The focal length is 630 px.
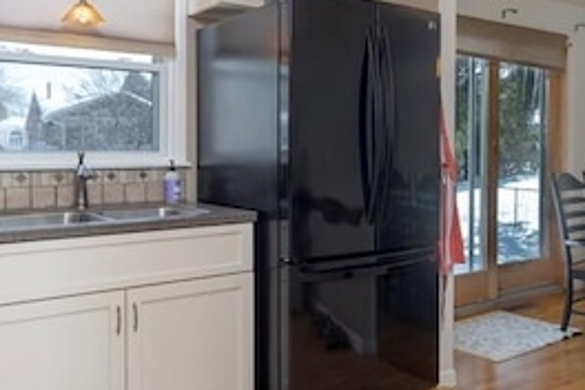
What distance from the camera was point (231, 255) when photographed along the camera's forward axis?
8.99 feet

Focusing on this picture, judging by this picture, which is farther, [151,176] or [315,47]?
[151,176]

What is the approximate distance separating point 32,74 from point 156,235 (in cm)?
104

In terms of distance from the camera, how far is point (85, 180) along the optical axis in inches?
113

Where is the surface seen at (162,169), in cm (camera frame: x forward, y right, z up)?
(320, -67, 13)

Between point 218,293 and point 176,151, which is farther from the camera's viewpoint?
point 176,151

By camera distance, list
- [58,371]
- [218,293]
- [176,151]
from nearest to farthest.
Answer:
[58,371], [218,293], [176,151]

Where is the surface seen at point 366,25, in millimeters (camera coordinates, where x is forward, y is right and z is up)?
(2825, 320, 752)

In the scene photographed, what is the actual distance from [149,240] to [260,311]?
655 mm

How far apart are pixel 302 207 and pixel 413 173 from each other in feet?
2.24

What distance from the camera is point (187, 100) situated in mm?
3232

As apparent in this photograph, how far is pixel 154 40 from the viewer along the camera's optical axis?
311 cm

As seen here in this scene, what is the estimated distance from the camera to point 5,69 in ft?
9.15

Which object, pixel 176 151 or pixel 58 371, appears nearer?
pixel 58 371

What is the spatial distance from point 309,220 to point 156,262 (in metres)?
0.67

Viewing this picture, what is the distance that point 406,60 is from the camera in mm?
3003

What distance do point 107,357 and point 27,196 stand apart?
2.88ft

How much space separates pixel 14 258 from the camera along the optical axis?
7.08ft

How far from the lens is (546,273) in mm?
5564

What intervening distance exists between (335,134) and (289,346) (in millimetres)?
940

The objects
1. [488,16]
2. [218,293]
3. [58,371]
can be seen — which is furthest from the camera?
[488,16]

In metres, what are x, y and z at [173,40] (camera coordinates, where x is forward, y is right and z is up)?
(3.18, -0.61, 0.78)

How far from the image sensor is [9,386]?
217 cm
